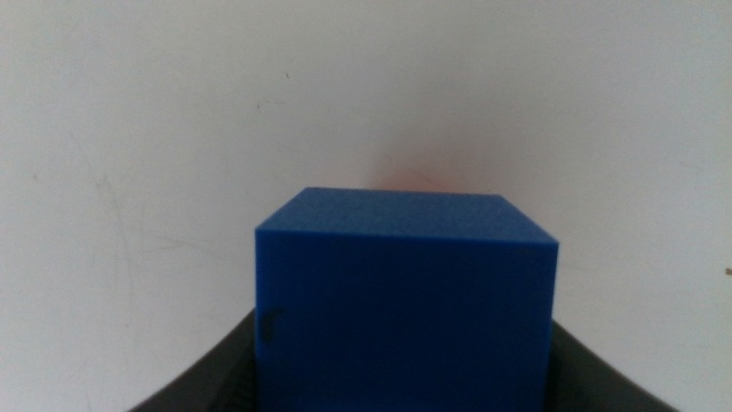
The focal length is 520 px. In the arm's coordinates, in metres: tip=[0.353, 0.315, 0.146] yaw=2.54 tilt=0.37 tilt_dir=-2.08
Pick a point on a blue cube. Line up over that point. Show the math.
Blue cube: at (403, 300)
Where the gripper would land: (390, 348)
Error right in the image ~ 0.002 m
Error up in the image ~ 0.015 m
Image right, in the arm's axes = (cos(yaw), sin(yaw)) = (cos(2.54), sin(2.54)) = (-0.824, 0.566)
Image up, in the arm's axes = (-sin(yaw), cos(yaw)) = (-0.566, -0.824)
Move = error right * image right + error up * image up = 0.002 * (-0.824, 0.566) + 0.015 * (-0.566, -0.824) = (-0.010, -0.011) m
New position = tip + move = (0.353, 0.315) + (-0.010, -0.011) = (0.343, 0.304) m
Distance to move = sqrt((-0.010)**2 + (-0.011)**2) = 0.015 m
Already lined up (within 0.02 m)? 0.015 < 0.02, so yes
